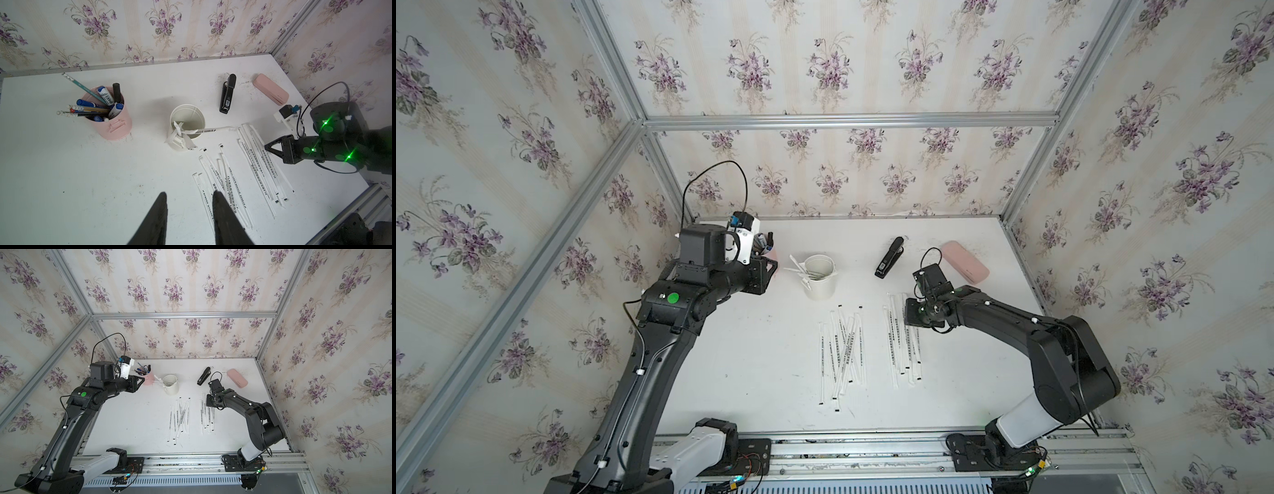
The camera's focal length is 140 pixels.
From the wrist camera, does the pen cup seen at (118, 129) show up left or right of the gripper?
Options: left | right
left
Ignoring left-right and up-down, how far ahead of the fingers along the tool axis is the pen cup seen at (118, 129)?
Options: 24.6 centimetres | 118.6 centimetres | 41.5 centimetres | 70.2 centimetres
24.6 centimetres
